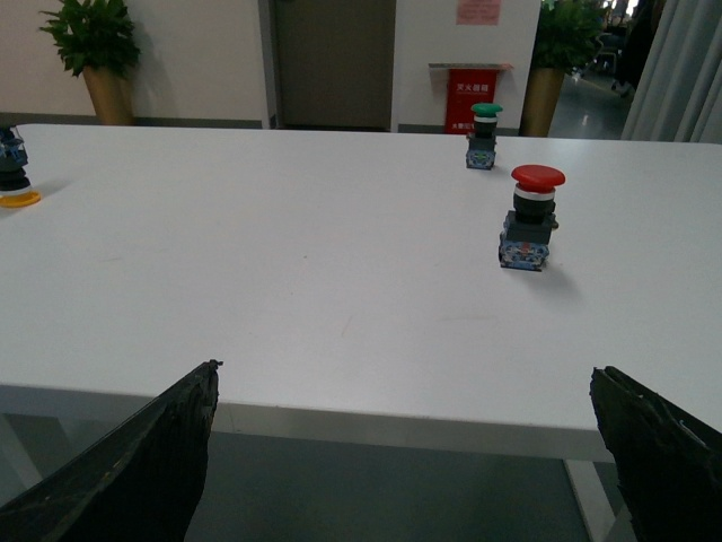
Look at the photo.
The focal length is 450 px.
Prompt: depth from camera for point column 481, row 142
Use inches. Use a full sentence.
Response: The camera is separated from point column 481, row 142 by 22.2 in.

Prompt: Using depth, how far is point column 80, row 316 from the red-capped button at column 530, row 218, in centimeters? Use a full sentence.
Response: The vector from point column 80, row 316 to the red-capped button at column 530, row 218 has a length of 32.8 cm.

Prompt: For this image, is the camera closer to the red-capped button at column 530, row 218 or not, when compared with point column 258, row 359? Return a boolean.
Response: False

